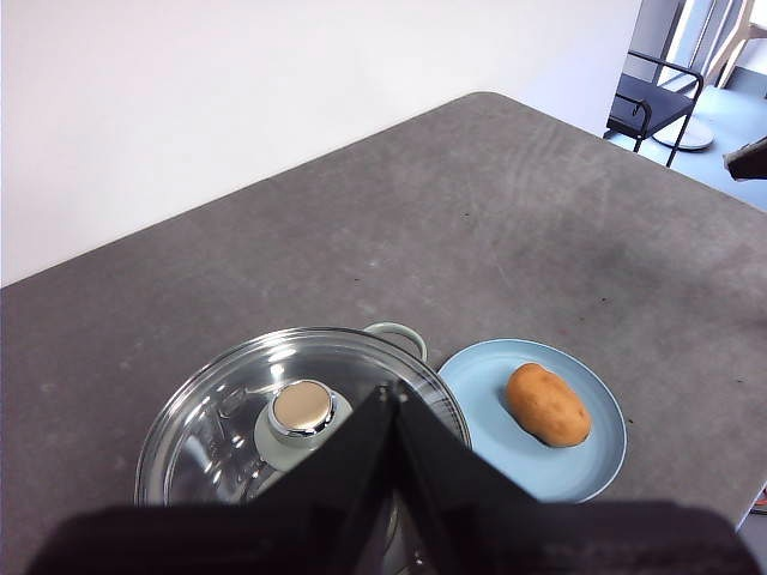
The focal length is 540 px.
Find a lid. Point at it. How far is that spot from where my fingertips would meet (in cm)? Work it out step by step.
Where the fingertips would meet: pixel (392, 398), depth ≈ 13.3 cm
Lid: pixel (200, 419), depth ≈ 42.4 cm
Ahead = object depth − fingertip depth = 42.4 − 13.3 = 29.1 cm
Right of the fingertips ≈ -14.9 cm
Down from the fingertips ≈ 7.5 cm
Total distance = √(ahead² + right² + down²) = √(29.1² + (-14.9)² + 7.5²) = 33.5 cm
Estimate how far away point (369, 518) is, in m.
0.09
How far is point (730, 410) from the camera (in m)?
0.60
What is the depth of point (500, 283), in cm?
74.1
